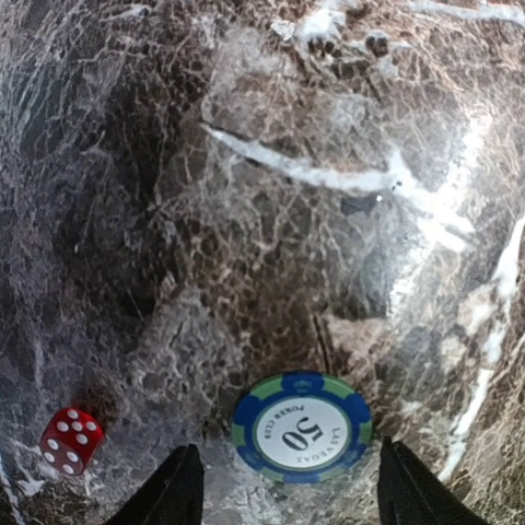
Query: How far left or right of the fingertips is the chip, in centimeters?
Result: Right by 0.3 centimetres
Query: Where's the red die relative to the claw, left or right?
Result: Left
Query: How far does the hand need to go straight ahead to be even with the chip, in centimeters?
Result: 0.8 centimetres
